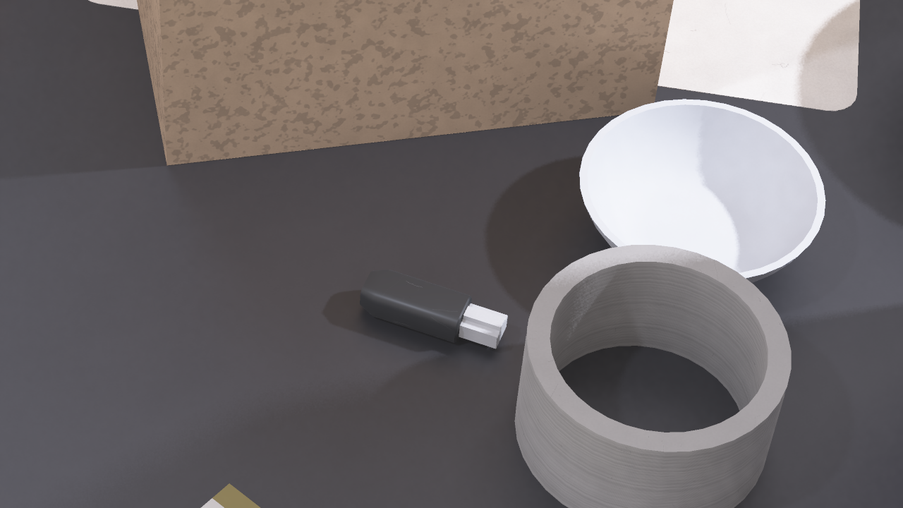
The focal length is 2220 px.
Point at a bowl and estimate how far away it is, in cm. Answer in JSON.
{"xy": [703, 185], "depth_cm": 88.0}
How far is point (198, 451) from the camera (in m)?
0.784
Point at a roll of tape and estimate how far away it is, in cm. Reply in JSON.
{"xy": [667, 318], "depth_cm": 81.5}
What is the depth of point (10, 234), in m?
0.845
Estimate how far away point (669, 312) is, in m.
0.812
